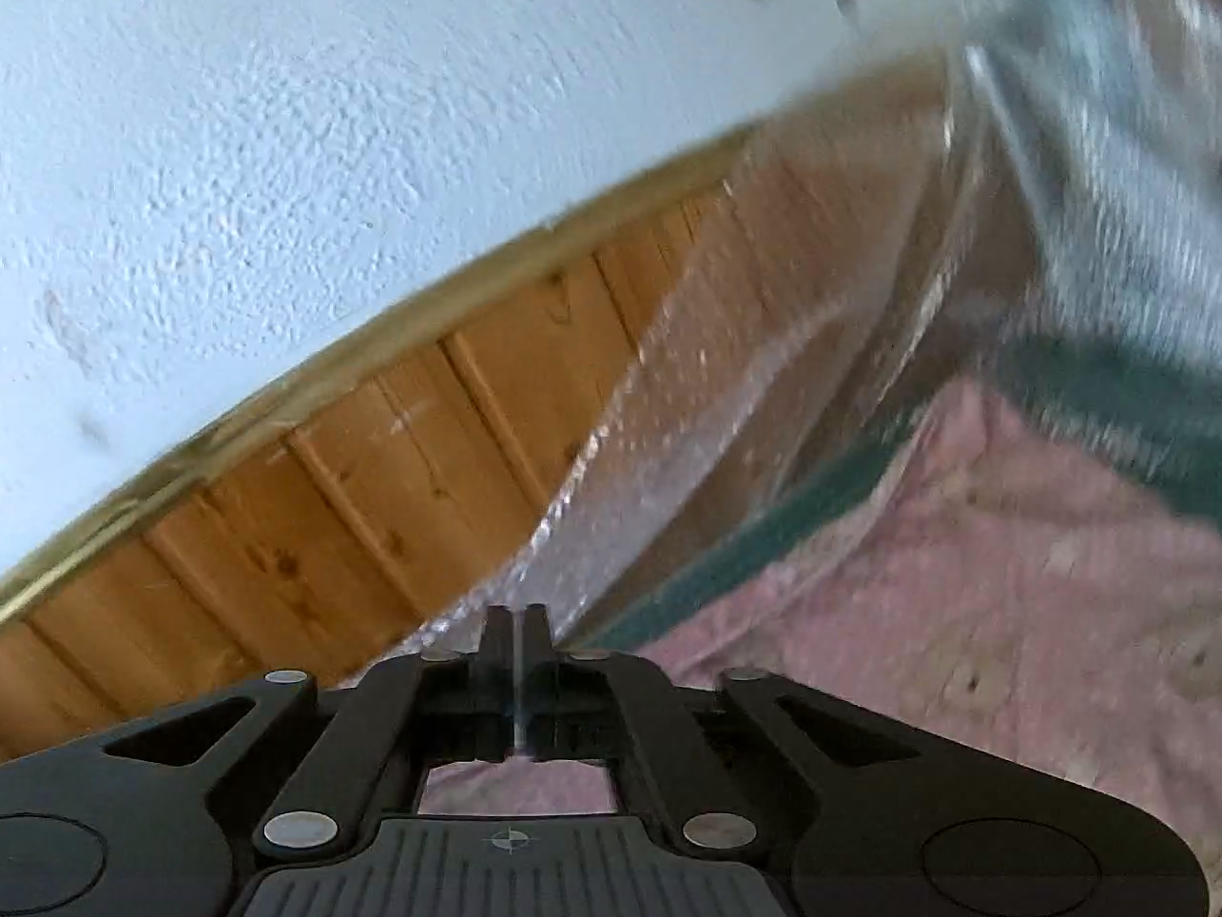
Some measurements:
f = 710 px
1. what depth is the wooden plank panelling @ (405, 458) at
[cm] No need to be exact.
It's 34cm away.
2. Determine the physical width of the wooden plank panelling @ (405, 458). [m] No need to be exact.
0.08m wide.
